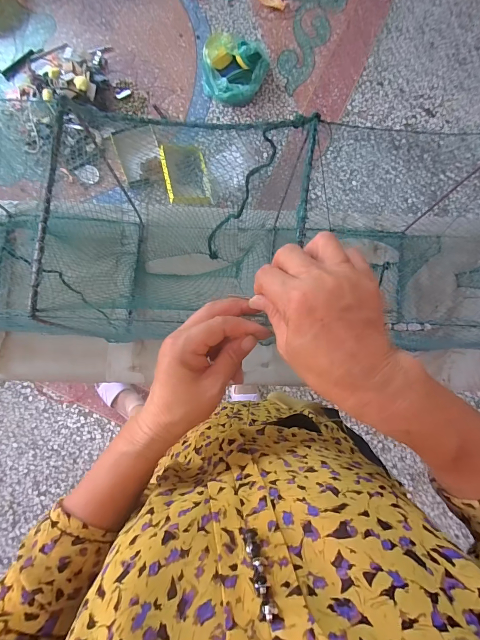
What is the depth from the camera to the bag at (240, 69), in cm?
130.2
